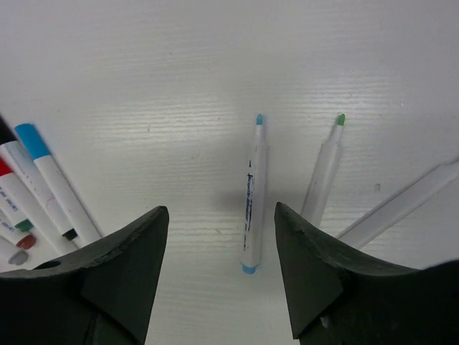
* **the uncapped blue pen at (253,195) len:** 0.12 meters
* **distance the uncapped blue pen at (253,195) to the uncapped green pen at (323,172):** 0.05 meters
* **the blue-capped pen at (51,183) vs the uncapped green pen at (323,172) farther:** the blue-capped pen
